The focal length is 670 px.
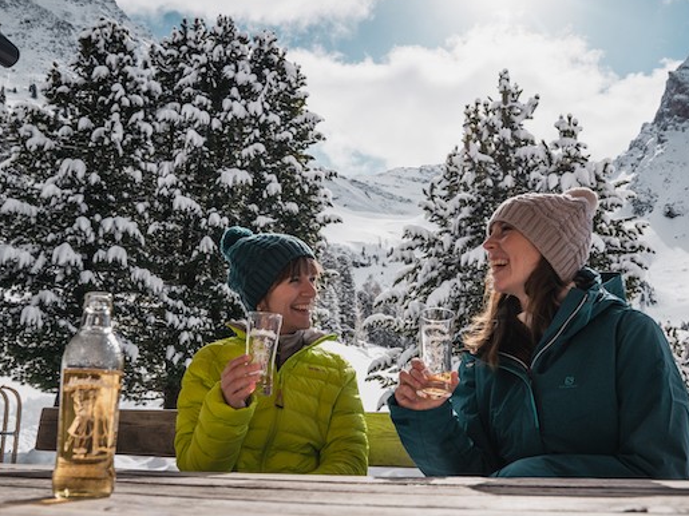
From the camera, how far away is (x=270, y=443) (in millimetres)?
2833

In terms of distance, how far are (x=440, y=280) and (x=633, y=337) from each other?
9654mm

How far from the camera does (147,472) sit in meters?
1.86

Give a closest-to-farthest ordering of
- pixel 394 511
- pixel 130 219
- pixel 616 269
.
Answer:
pixel 394 511, pixel 616 269, pixel 130 219

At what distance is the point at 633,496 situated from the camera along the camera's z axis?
1222mm

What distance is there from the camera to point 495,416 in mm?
2712

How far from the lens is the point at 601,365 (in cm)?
242

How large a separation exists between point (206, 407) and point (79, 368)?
967 mm

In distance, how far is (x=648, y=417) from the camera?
2.22m

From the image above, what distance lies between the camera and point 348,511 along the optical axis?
109 cm

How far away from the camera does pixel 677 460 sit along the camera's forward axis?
84.7 inches

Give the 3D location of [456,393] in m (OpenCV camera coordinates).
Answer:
(0.51, 0.61, 3.01)

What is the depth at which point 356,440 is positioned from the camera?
2.85 m

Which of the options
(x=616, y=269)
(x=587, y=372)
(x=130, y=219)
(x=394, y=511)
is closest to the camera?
(x=394, y=511)

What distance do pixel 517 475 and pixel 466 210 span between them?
31.5 ft

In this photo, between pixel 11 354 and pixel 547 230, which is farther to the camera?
pixel 11 354

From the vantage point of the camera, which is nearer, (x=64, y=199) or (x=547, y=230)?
(x=547, y=230)

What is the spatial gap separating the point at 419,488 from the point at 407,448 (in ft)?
3.98

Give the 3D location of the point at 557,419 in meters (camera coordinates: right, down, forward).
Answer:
(0.79, 0.60, 2.47)

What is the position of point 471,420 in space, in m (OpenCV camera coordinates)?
(0.54, 0.69, 2.84)

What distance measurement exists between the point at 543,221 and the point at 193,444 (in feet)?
5.52

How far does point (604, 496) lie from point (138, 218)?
45.3ft

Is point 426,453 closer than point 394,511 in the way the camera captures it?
No
